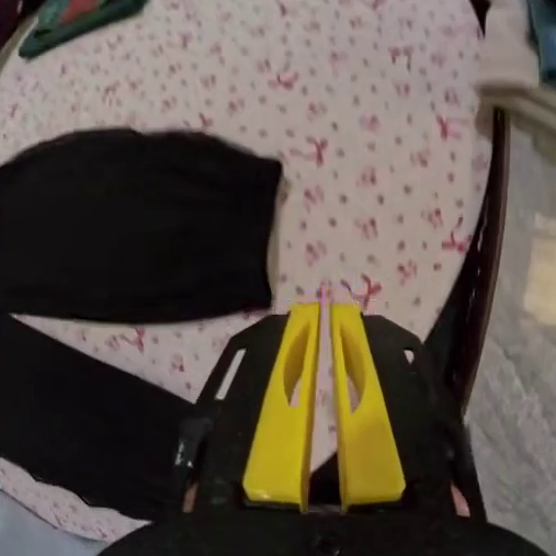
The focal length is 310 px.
Work out how much farther the spot at pixel [52, 370] lies from the camera than the spot at pixel [265, 268] does.
approx. 4.4 cm

Which is nearest the camera out of the spot at pixel [81, 330] and the spot at pixel [325, 473]?
the spot at pixel [325, 473]

The spot at pixel [103, 473] is how far from the camera?
approx. 27.1 cm

the spot at pixel [354, 271] further than 48 cm from cam
nope

i need the depth for the spot at pixel [321, 274]
approx. 23.9 cm

From the spot at pixel [103, 473], how far is the spot at pixel [325, 473]?
approx. 24.6 cm

